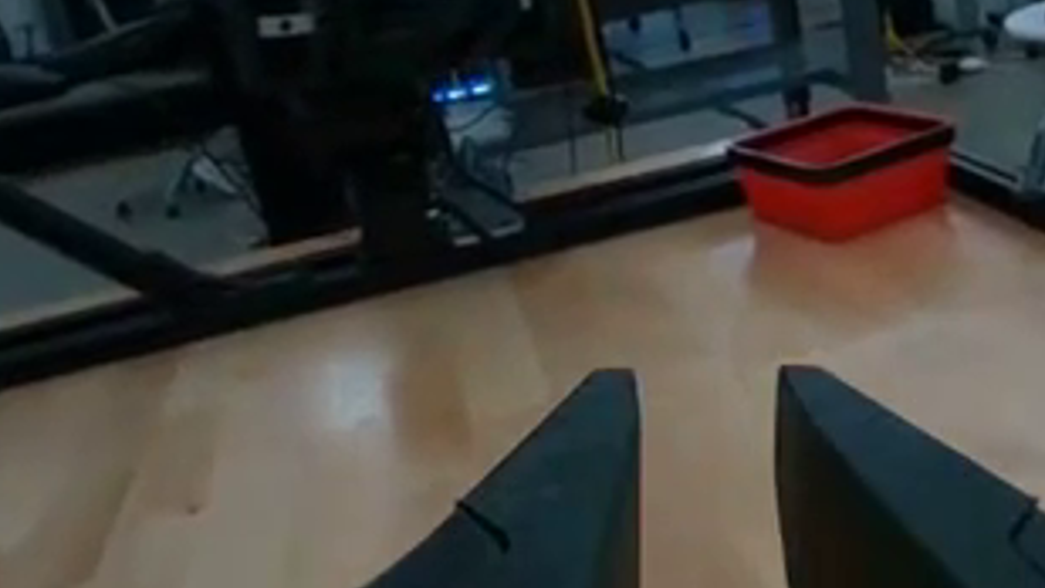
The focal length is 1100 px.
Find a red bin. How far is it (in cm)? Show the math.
Position in the image: (843, 170)
Endpoints: (750, 203), (952, 136)
Apparent size = sqrt((952 - 750)^2 + (203 - 136)^2) = 213 px
True size: about 13.5 cm
Distance = focal length * true size / apparent size = 1100 * 13.5 / 213 = 69.7 cm
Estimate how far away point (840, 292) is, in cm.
61.2
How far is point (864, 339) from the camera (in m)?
0.551
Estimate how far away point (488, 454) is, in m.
0.510
